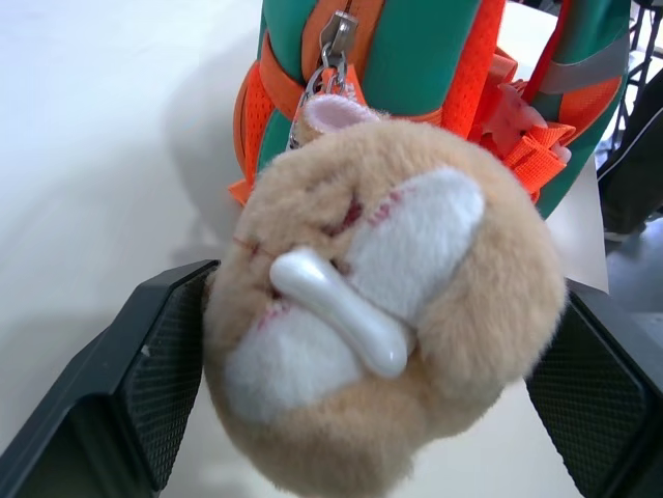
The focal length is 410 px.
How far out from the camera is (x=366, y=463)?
6.4cm

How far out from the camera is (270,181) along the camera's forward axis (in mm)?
76

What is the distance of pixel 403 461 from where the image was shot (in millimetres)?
68

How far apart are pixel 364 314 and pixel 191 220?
0.18 meters

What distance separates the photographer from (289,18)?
0.12 m

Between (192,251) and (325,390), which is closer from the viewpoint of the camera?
(325,390)

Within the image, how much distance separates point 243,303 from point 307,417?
22mm

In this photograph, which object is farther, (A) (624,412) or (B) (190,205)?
(B) (190,205)

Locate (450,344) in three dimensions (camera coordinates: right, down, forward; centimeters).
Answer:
(1.8, 1.4, 6.1)

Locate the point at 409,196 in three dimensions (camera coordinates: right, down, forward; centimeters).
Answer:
(1.2, -0.9, 6.5)

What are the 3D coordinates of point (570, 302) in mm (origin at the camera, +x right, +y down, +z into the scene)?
(45, 10, 76)

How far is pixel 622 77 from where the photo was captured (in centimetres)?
16.5

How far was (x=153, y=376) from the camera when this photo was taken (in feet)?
0.21

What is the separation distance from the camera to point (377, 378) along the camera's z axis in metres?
0.07

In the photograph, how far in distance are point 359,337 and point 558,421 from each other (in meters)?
0.05

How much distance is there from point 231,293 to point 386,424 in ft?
0.11

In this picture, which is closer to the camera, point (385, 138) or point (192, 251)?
point (385, 138)

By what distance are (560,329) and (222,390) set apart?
64 millimetres

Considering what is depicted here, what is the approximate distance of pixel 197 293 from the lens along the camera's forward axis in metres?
0.08

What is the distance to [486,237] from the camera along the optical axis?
6.3 centimetres
